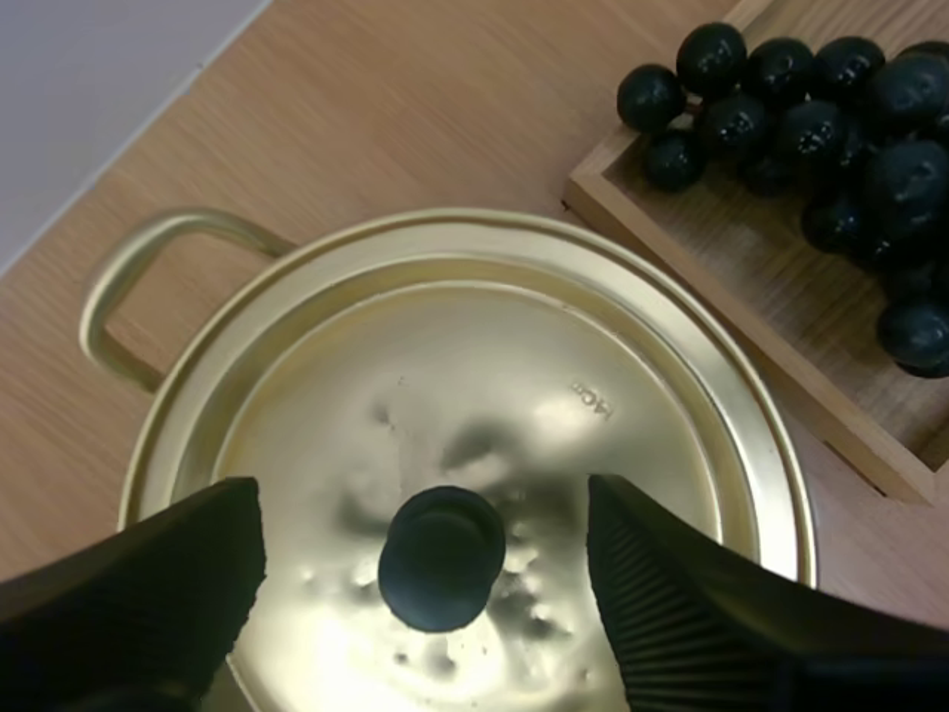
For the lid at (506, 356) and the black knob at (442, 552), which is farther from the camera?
The lid
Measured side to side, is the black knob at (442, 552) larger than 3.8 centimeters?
No
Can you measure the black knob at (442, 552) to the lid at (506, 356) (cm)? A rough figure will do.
Roughly 5 centimeters
